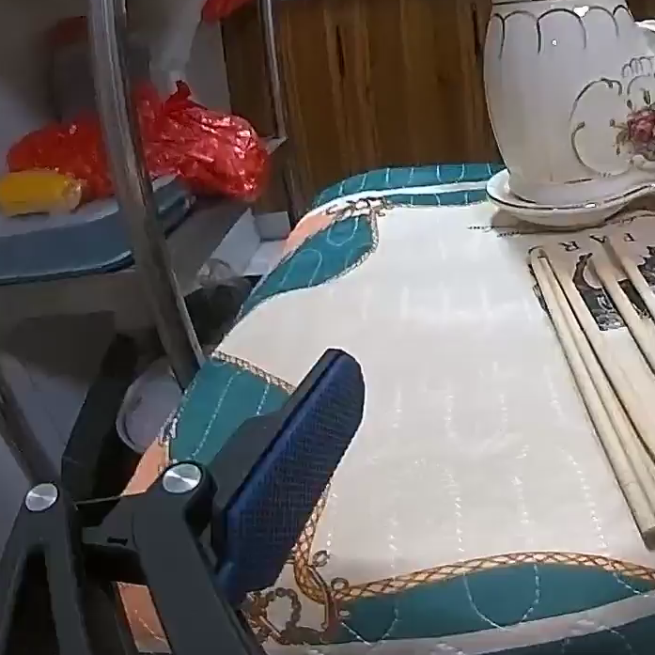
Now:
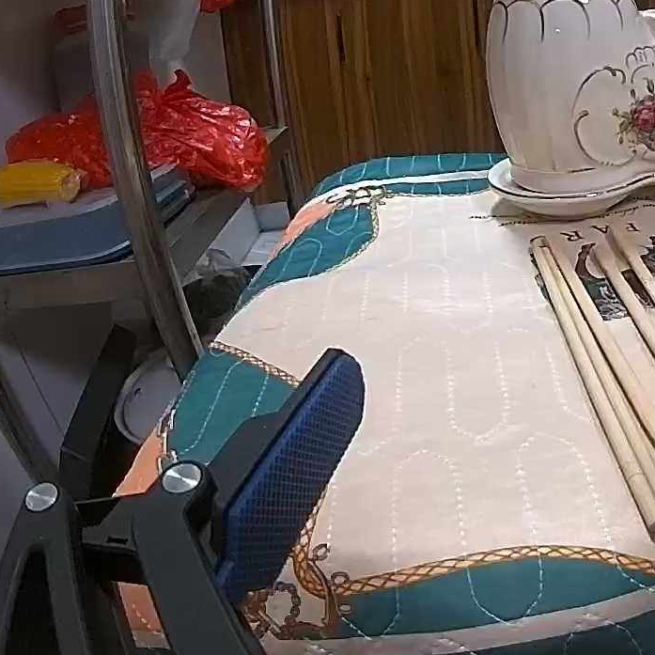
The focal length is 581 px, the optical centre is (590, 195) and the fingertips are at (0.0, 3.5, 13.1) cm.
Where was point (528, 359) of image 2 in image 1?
[525, 370]
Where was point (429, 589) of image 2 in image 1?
[427, 595]
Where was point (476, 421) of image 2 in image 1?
[474, 431]
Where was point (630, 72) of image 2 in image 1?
[626, 83]
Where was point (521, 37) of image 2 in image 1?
[517, 49]
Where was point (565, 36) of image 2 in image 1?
[561, 47]
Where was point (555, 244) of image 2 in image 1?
[553, 255]
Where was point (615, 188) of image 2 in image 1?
[612, 198]
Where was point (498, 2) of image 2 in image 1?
[495, 14]
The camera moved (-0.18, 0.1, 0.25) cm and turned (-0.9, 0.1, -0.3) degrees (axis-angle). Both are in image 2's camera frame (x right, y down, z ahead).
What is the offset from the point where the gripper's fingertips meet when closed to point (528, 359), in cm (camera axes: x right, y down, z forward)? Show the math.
Match in image 1: (525, 370)
Lens distortion: small
Without the rotation = (525, 370) rotated by (0.9, -0.1, 0.3) degrees = (523, 360)
Parallax in x = 523 - 528 = -5 px, too small to triangulate
Estimated depth ≈ 21.4 cm
Right of the camera ≈ -2.4 cm
Down from the camera ≈ 6.2 cm
Offset = (right, down, depth) - fingertips = (-2.4, 6.2, 21.4) - (0.0, 3.5, 13.1) = (-2.4, 2.7, 8.3) cm
If I closed now, would that point be between the fingertips? no
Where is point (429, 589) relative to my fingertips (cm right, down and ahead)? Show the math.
Match in image 1: (427, 595)
Lens distortion: too large to triangulate
Estimated depth ≈ 11.9 cm
Right of the camera ≈ -4.1 cm
Down from the camera ≈ 10.1 cm
Offset = (right, down, depth) - fingertips = (-4.1, 10.1, 11.9) - (0.0, 3.5, 13.1) = (-4.1, 6.6, -1.2) cm
If I closed now, would that point be between the fingertips? no
